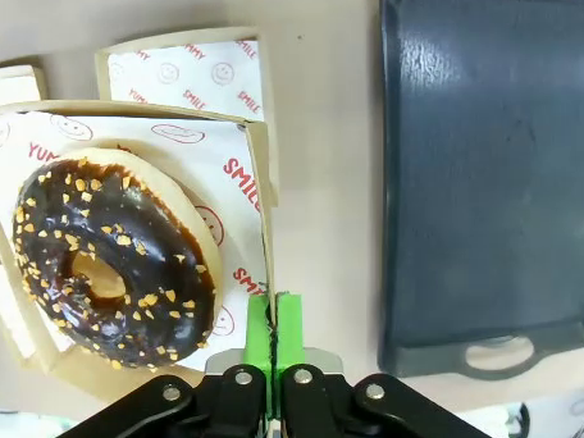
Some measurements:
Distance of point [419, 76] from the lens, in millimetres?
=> About 349 millimetres.
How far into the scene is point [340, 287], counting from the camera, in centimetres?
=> About 44.1 centimetres.
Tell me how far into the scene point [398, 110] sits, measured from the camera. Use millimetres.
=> About 360 millimetres.
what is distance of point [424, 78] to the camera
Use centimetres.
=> About 35.1 centimetres.
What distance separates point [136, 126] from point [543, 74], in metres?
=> About 0.354 metres.
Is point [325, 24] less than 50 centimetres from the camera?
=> Yep.
